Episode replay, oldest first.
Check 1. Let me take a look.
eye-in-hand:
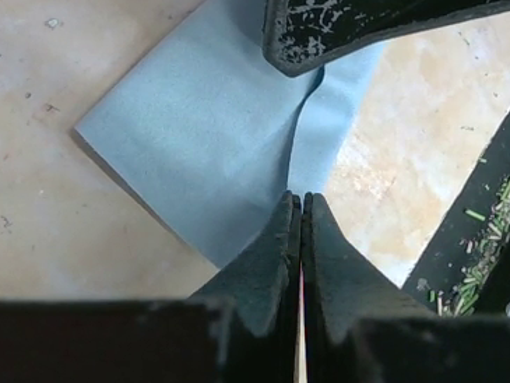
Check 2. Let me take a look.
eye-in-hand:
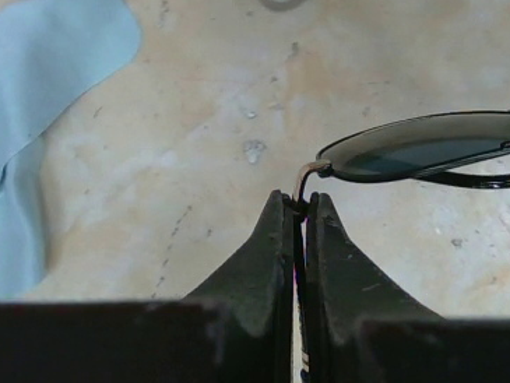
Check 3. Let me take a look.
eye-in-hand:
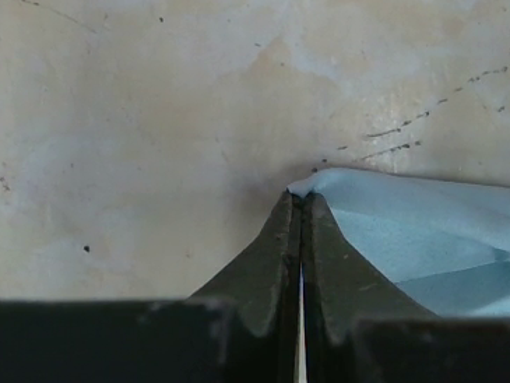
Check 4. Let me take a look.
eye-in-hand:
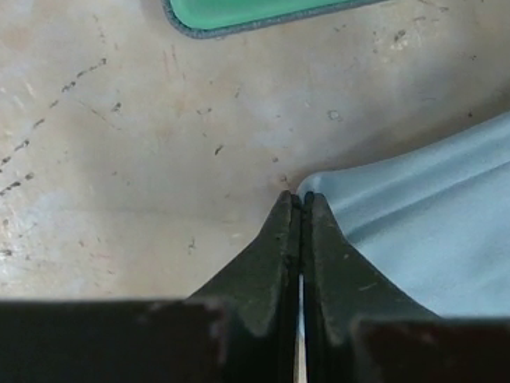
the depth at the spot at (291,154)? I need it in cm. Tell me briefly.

Somewhere near 15.0 centimeters.

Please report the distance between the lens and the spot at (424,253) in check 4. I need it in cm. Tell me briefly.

Estimated at 15.6 centimeters.

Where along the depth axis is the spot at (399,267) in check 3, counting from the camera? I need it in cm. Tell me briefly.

Estimated at 15.7 centimeters.

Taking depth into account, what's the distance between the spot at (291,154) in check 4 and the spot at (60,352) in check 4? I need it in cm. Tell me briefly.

Estimated: 11.9 centimeters.

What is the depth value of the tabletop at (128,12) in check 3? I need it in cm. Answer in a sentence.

The depth is 13.8 centimeters.

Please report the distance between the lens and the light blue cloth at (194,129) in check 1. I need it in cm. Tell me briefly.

About 15.7 centimeters.

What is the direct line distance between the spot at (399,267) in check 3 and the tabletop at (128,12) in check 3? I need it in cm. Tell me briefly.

About 10.2 centimeters apart.

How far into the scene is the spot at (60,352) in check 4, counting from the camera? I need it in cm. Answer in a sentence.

The spot at (60,352) in check 4 sits about 3.5 centimeters away.

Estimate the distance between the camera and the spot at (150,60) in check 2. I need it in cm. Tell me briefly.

Roughly 21.3 centimeters from the viewpoint.

